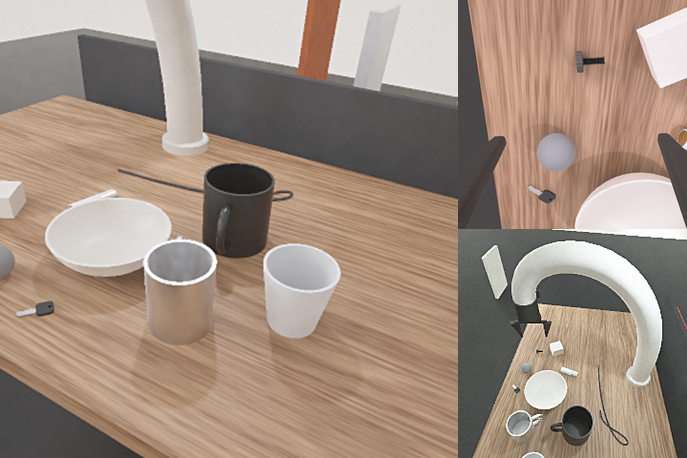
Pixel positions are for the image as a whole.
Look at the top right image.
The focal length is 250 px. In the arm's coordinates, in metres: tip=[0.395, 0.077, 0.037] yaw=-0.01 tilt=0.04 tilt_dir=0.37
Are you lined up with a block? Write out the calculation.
Block: at (676, 46)
Going straight down, the gripper lands at: (582, 70)
Offset right in the picture ≈ 0.077 m
Offset up in the picture ≈ 0.030 m
Picture right, in the arm's axes = (cos(yaw), sin(yaw)) = (cos(-0.01), sin(-0.01)) = (1.000, -0.010)
Picture up, in the arm's axes = (-sin(yaw), cos(yaw)) = (0.010, 1.000)
Move = offset right × picture right + offset up × picture up = 0.077 × (1.000, -0.010) + 0.030 × (0.010, 1.000) = (0.077, 0.029) m
New position = tip + move = (0.395, 0.077) + (0.077, 0.029) = (0.472, 0.106) m
Distance to move = √(0.077² + 0.029²) = 0.082 m
Lined up (within 0.02 m)? 0.082 ≥ 0.02, so no
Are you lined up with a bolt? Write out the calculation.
Bolt: at (587, 61)
Going straight down, the gripper lands at: (582, 70)
Offset right in the picture ≈ 0.004 m
Offset up in the picture ≈ 0.013 m
Picture right, in the arm's axes = (cos(yaw), sin(yaw)) = (cos(-0.01), sin(-0.01)) = (1.000, -0.010)
Picture up, in the arm's axes = (-sin(yaw), cos(yaw)) = (0.010, 1.000)
Move = offset right × picture right + offset up × picture up = 0.004 × (1.000, -0.010) + 0.013 × (0.010, 1.000) = (0.004, 0.013) m
New position = tip + move = (0.395, 0.077) + (0.004, 0.013) = (0.399, 0.090) m
Distance to move = √(0.004² + 0.013²) = 0.014 m
Lined up (within 0.02 m)? 0.014 < 0.02, so yes
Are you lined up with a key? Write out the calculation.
Key: at (543, 194)
Going straight down, the gripper lands at: (582, 70)
Offset right in the picture ≈ -0.057 m
Offset up in the picture ≈ -0.163 m
Picture right, in the arm's axes = (cos(yaw), sin(yaw)) = (cos(-0.01), sin(-0.01)) = (1.000, -0.010)
Picture up, in the arm's axes = (-sin(yaw), cos(yaw)) = (0.010, 1.000)
Move = offset right × picture right + offset up × picture up = -0.057 × (1.000, -0.010) + (-0.163) × (0.010, 1.000) = (-0.059, -0.162) m
New position = tip + move = (0.395, 0.077) + (-0.059, -0.162) = (0.336, -0.085) m
Distance to move = √((-0.059)² + (-0.162)²) = 0.172 m
Lined up (within 0.02 m)? 0.172 ≥ 0.02, so no
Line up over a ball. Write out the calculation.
Ball: at (556, 152)
Going straight down, the gripper lands at: (582, 70)
Offset right in the picture ≈ -0.028 m
Offset up in the picture ≈ -0.070 m
Picture right, in the arm's axes = (cos(yaw), sin(yaw)) = (cos(-0.01), sin(-0.01)) = (1.000, -0.010)
Picture up, in the arm's axes = (-sin(yaw), cos(yaw)) = (0.010, 1.000)
Move = offset right × picture right + offset up × picture up = -0.028 × (1.000, -0.010) + (-0.070) × (0.010, 1.000) = (-0.029, -0.070) m
New position = tip + move = (0.395, 0.077) + (-0.029, -0.070) = (0.366, 0.007) m
Distance to move = √((-0.029)² + (-0.070)²) = 0.076 m
Lined up to begin with (within 0.02 m)? 0.076 ≥ 0.02, so no
